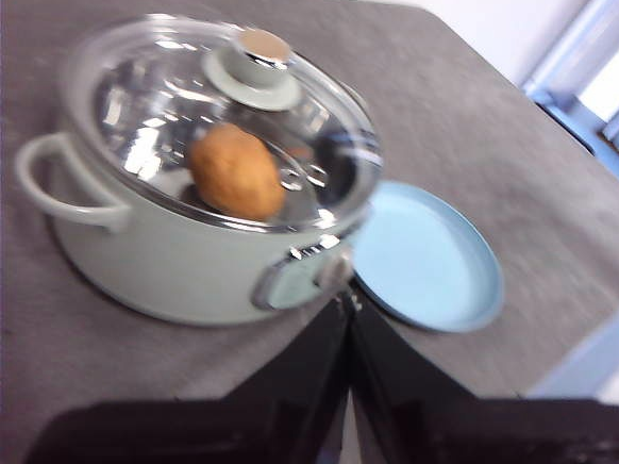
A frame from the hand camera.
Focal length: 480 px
Is the smooth orange-brown potato at column 237, row 171 leftward or rightward of the gripper? Reply in plain English.
Answer:
From the hand's current position, the smooth orange-brown potato at column 237, row 171 is to the left.
How far forward of the tool tip is the smooth orange-brown potato at column 237, row 171, along the tool axis in cm? Reply in plain English.
Answer:
Projected onto the approach axis, the distance from the fingertips to the smooth orange-brown potato at column 237, row 171 comes to 24.2 centimeters.
